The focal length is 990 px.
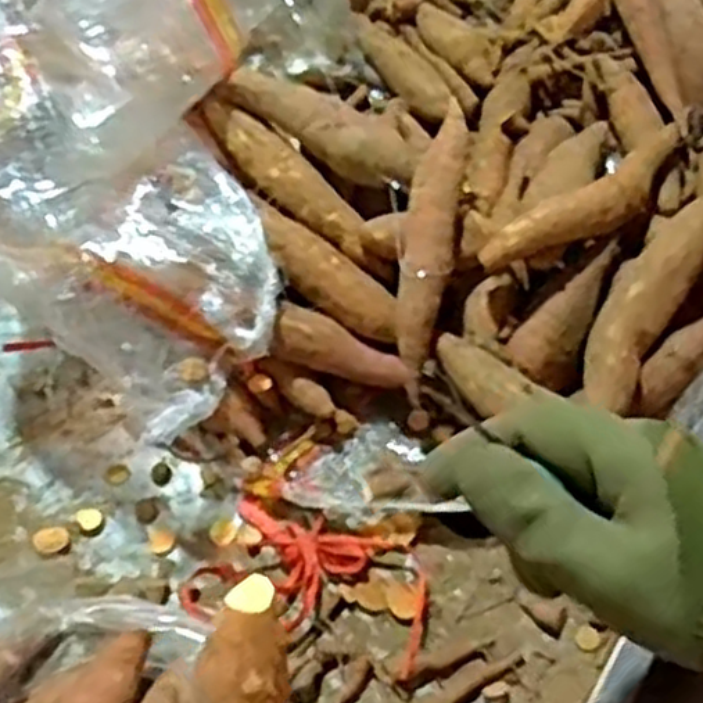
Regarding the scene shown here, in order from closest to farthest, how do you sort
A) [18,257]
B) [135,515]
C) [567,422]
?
[567,422] < [18,257] < [135,515]

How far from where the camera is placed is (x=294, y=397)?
1.815 feet

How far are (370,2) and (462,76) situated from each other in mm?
103

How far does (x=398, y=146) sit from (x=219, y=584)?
258 millimetres

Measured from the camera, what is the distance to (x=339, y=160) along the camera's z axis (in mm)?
558

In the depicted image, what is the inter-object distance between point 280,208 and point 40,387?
0.570ft

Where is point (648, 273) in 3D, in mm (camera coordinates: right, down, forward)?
(160, -42, 518)

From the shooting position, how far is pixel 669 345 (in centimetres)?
51.5

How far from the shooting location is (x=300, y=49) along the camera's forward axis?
0.686m

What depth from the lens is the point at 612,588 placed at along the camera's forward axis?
0.330m

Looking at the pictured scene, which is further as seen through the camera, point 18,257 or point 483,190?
point 483,190

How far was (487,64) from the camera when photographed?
64.4cm

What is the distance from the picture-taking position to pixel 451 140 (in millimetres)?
532

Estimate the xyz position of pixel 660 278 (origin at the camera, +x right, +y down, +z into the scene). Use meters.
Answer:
(0.164, -0.039, 0.510)

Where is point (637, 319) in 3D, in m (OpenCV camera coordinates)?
(0.151, -0.017, 0.510)

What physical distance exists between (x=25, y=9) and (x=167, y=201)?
0.120 meters

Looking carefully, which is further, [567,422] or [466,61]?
[466,61]

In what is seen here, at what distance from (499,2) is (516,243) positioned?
0.252m

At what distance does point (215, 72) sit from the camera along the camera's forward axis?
22.49 inches

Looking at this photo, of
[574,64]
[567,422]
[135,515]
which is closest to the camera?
[567,422]

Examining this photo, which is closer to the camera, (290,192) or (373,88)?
(290,192)

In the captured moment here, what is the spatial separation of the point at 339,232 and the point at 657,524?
0.283 m

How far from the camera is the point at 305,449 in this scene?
0.565 metres
